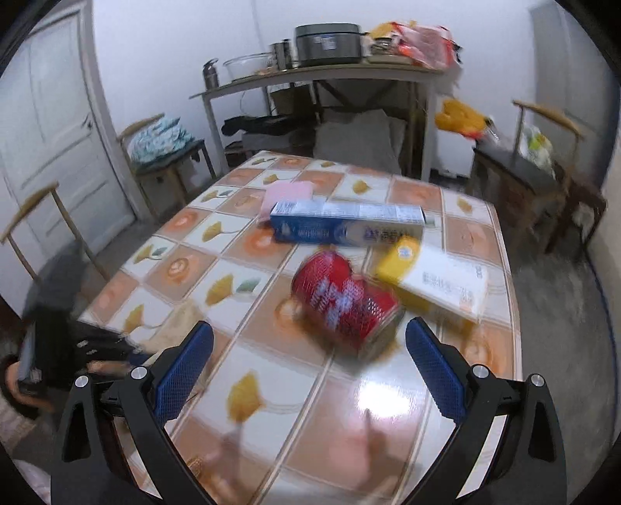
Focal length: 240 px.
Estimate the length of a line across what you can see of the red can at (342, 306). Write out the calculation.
Actual span ~ 5.1 cm
Edge pixels: (326, 329), (364, 278)
Apparent span = sqrt((364 - 326)**2 + (329 - 278)**2) = 64 px
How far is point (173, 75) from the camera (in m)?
1.133
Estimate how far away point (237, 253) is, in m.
0.333
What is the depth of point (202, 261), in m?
0.330
